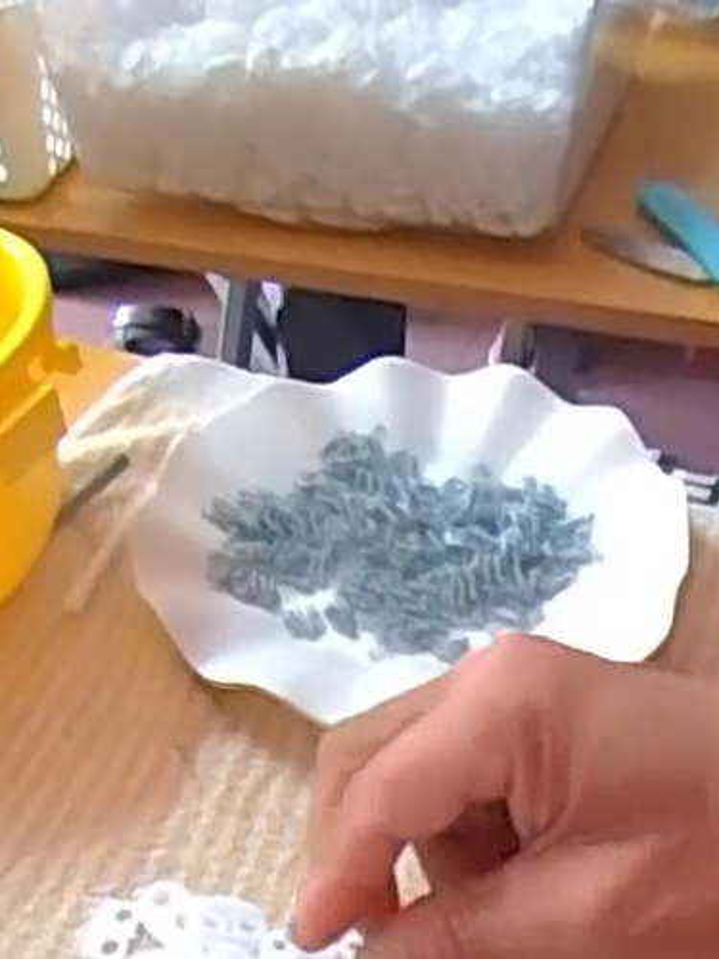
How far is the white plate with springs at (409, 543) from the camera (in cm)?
47.8
